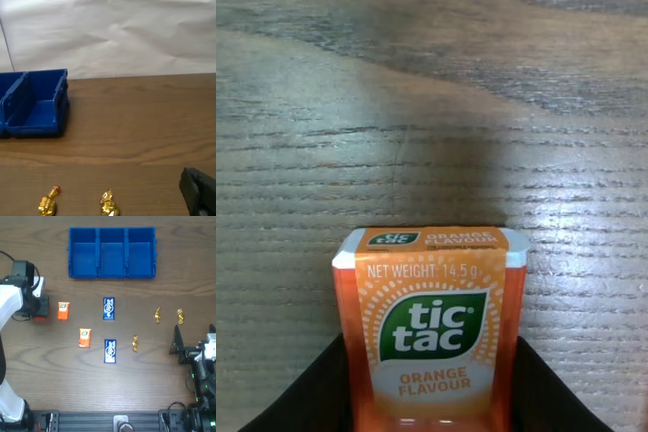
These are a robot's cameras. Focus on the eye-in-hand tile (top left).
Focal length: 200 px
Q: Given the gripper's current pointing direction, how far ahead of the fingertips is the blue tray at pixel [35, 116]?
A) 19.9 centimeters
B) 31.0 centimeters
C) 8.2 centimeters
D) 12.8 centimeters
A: B
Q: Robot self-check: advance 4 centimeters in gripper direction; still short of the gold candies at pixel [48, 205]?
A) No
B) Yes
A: B
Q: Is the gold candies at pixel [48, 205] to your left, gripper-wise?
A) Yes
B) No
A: A
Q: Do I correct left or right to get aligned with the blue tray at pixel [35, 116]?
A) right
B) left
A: B
